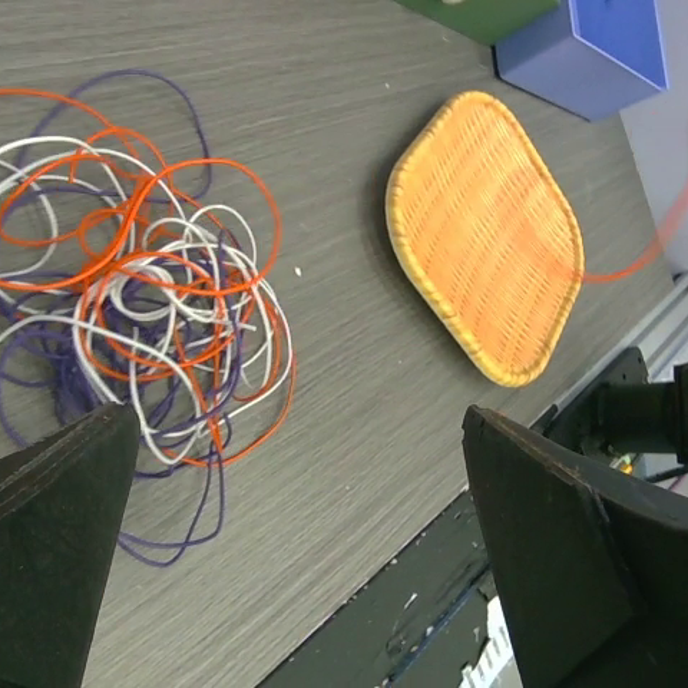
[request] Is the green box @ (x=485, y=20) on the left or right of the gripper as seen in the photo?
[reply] right
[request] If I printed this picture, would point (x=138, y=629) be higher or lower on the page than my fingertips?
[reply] lower
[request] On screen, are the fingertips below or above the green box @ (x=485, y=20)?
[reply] below
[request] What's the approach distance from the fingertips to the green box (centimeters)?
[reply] 41.5 cm
